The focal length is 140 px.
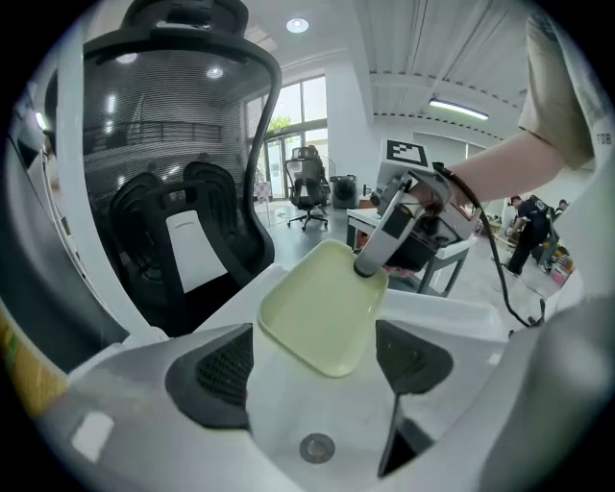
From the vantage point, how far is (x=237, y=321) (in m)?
0.19

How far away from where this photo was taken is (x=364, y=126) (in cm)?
302.7

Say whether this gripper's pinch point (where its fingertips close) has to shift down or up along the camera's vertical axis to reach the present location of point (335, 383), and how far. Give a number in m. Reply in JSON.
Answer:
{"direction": "down", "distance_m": 0.101}

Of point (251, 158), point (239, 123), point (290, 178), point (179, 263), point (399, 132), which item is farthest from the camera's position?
point (399, 132)

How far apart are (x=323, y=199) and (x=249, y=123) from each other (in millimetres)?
1872

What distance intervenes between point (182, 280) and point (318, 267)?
0.901ft

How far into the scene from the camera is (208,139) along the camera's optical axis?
225 millimetres

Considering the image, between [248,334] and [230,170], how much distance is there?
1.232ft

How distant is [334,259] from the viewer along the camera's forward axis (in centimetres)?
14.5

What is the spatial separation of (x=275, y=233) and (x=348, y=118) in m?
3.71

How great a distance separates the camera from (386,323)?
0.237ft

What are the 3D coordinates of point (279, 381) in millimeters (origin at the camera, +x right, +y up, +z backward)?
(-39, -152, -133)

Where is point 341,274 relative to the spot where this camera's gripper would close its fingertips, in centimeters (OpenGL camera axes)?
(2.1, 2.9, -3.3)

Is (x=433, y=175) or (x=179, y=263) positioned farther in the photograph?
(x=179, y=263)

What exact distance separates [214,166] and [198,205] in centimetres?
11.8

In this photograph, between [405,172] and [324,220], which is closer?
[405,172]

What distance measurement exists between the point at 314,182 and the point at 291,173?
0.34 m

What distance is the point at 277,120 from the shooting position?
3905mm

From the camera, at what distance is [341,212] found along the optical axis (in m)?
3.03

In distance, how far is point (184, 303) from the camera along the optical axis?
0.742 feet

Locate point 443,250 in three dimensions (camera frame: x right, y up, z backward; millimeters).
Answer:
(434, 0, -386)

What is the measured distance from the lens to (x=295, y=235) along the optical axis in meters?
2.01

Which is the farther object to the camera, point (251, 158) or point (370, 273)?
point (251, 158)

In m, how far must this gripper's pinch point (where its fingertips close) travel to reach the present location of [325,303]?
0.02

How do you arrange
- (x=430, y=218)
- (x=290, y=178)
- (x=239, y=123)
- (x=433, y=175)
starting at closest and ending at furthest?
(x=433, y=175)
(x=430, y=218)
(x=239, y=123)
(x=290, y=178)

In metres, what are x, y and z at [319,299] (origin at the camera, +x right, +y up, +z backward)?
(0.007, -0.045, -0.129)

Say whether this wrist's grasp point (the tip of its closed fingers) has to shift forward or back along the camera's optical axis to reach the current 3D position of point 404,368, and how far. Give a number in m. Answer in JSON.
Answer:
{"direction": "back", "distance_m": 0.060}
